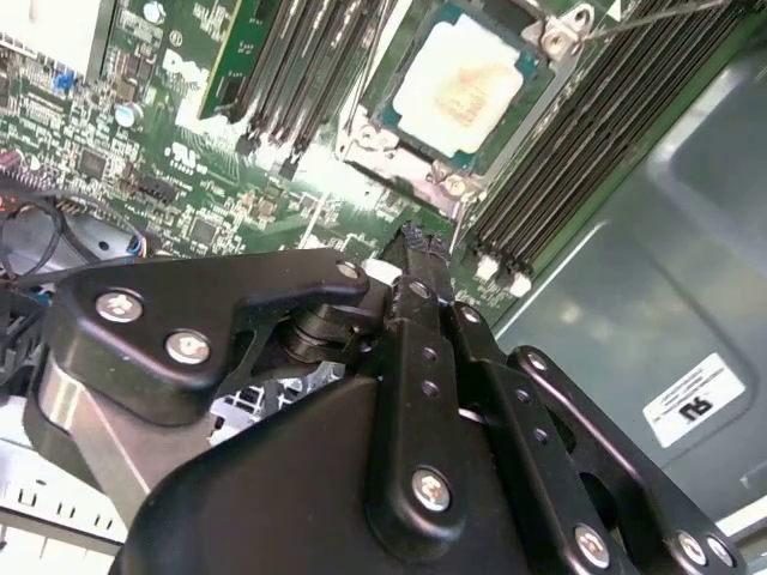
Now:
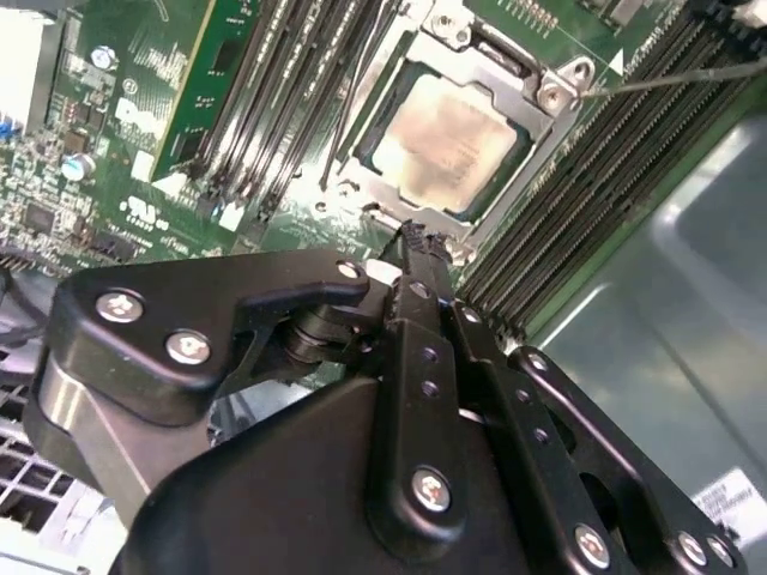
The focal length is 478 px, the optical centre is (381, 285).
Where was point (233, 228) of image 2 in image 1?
[267, 168]
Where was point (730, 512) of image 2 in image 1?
[705, 388]
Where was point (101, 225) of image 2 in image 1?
[147, 170]
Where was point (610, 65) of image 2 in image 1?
[608, 12]
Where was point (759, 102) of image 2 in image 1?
[747, 44]
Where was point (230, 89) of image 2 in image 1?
[266, 39]
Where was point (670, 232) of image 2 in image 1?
[666, 171]
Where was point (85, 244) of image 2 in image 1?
[133, 188]
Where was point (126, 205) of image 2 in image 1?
[170, 150]
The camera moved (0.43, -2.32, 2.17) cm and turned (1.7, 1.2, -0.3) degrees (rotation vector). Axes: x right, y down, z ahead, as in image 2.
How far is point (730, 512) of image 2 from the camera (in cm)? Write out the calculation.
Match in image 1: (705, 388)
Lens distortion: small
Corrected for the turn = (705, 388) rotated by (-1.7, -1.2, 0.3) degrees = (692, 403)
Shift in y = 403 - 512 = -109 px
Pixels from centre = 403 - 285 = 118 px
Depth = (focal length * move down - pixels from centre * move ahead) / shift = (478 * (-2.32) - 118 * 2.17) / (-109) = (-1108.96 - 256.06) / (-109) = -1365.02 / (-109) = 12.5 cm
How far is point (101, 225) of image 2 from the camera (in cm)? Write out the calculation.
Match in image 1: (147, 170)
Lens distortion: small
Corrected for the turn = (147, 170) rotated by (-1.7, -1.2, 0.3) degrees = (137, 183)
Shift in y = 183 - 225 = -42 px
Pixels from centre = 183 - 285 = -102 px
Depth = (focal length * move down - pixels from centre * move ahead) / shift = (478 * (-2.32) - (-102) * 2.17) / (-42) = (-1108.96 - (-221.34)) / (-42) = -887.62 / (-42) = 21.1 cm
